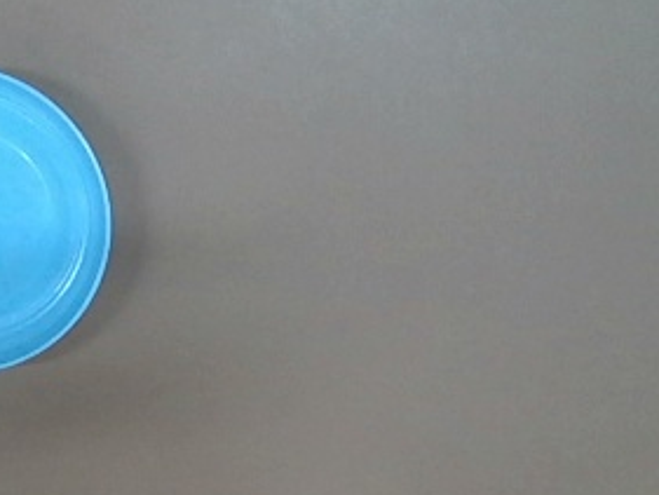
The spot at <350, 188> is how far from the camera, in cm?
60.3 centimetres

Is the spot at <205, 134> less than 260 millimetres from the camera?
no

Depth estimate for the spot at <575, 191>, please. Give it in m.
0.623 metres

